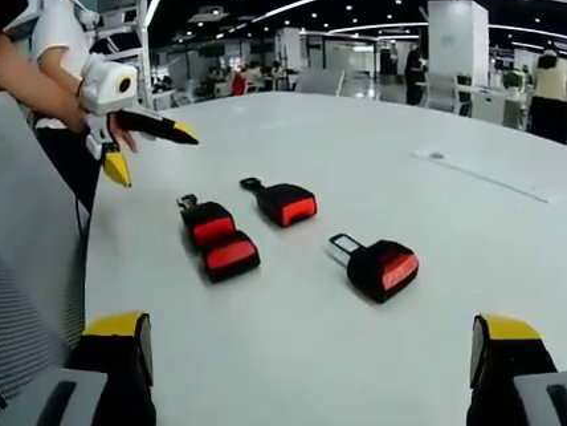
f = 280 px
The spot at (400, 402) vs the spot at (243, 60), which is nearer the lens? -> The spot at (400, 402)
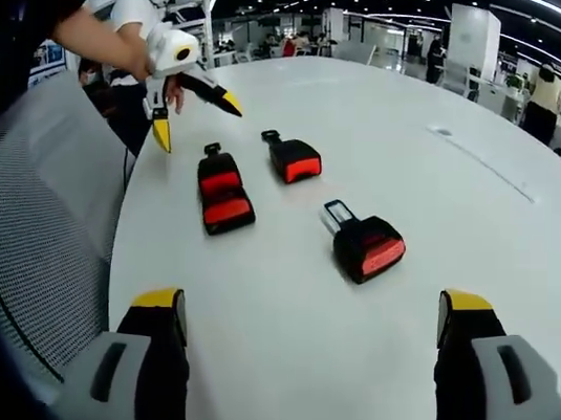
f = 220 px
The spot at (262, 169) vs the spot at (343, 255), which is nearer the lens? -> The spot at (343, 255)
